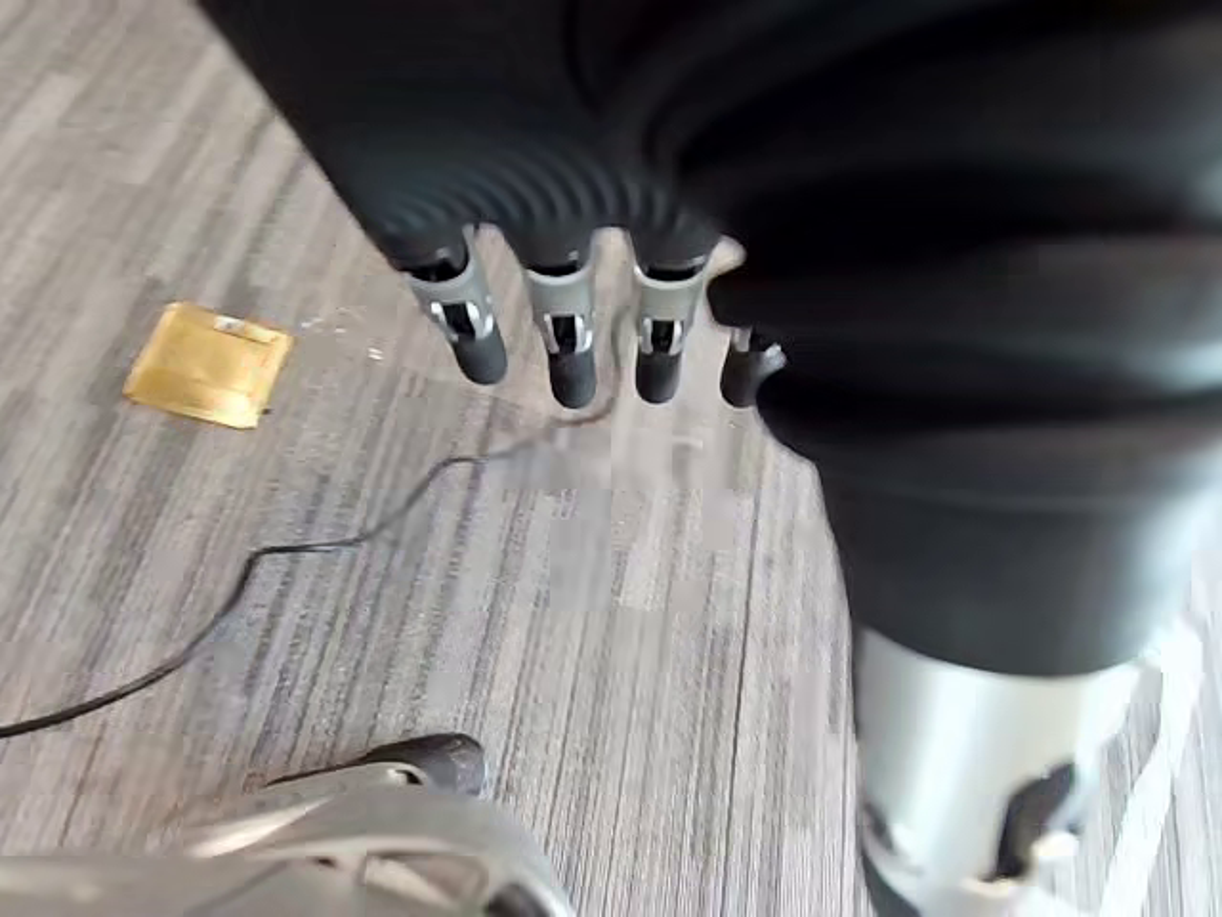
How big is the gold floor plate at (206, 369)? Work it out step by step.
Actual size ≈ 10.6 cm
Edge pixels: (192, 416), (223, 316)
Apparent size = √((223 - 192)² + (416 - 316)²) = 105 px
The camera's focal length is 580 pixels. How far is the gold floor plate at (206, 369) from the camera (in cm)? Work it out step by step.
Distance = focal length · actual size / apparent size = 580 · 10.6 / 105 = 58.6 cm
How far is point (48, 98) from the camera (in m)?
0.59
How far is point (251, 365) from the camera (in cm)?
57.1
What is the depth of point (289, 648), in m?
0.52
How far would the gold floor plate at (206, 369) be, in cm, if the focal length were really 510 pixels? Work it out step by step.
Distance = focal length · actual size / apparent size = 510 · 10.6 / 105 = 51.5 cm
